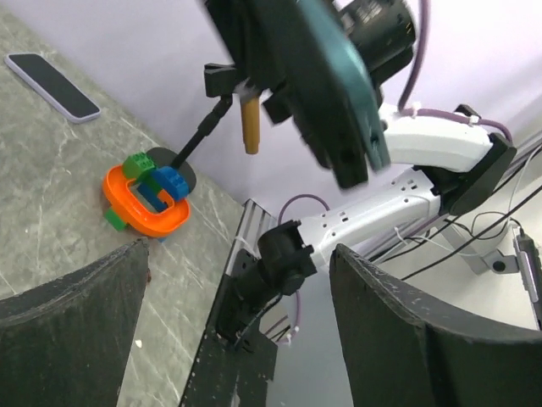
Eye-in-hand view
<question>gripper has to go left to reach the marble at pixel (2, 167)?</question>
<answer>Yes.</answer>
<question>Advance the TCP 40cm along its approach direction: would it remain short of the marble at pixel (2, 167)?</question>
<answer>No.</answer>
